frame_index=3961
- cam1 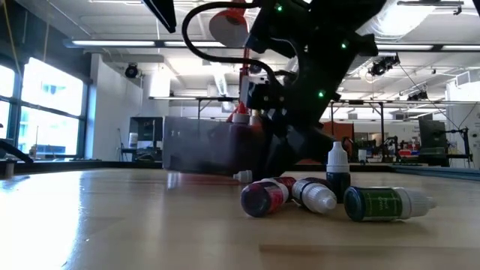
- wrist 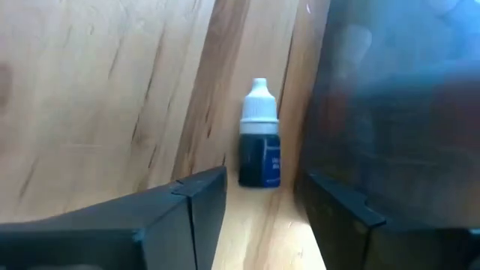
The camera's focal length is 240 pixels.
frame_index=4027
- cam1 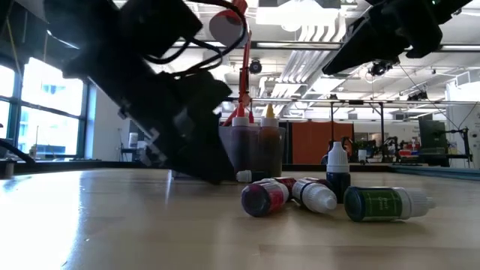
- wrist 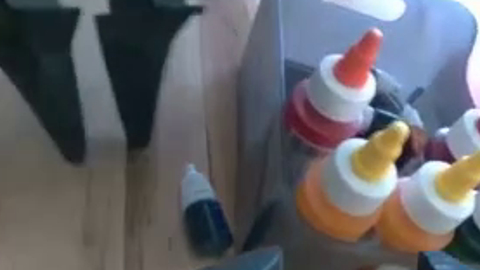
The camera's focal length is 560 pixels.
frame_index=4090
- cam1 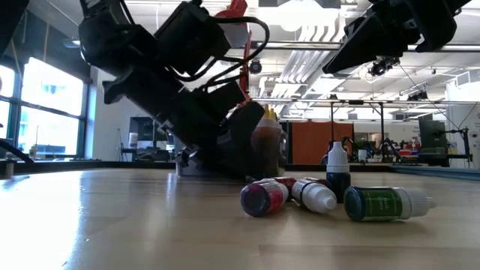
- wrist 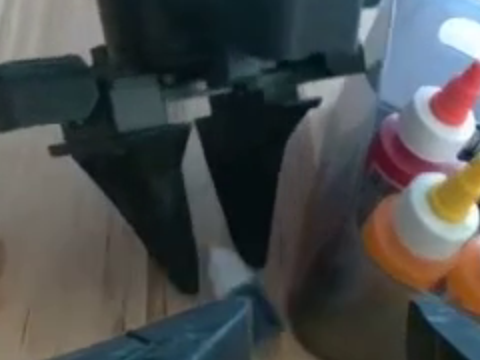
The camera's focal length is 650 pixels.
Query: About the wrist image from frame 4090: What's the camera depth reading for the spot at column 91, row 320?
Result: ~25.7 centimeters
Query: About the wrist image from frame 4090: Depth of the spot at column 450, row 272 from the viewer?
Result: ~21.7 centimeters
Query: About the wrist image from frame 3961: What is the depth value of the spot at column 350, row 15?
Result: ~12.6 centimeters
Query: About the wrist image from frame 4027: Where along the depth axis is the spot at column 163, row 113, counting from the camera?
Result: ~32.6 centimeters
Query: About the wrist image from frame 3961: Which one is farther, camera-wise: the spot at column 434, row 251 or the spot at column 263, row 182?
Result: the spot at column 263, row 182
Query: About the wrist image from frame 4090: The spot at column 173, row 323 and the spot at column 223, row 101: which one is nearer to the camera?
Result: the spot at column 173, row 323
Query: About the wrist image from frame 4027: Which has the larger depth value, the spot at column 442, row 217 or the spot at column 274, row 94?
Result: the spot at column 274, row 94
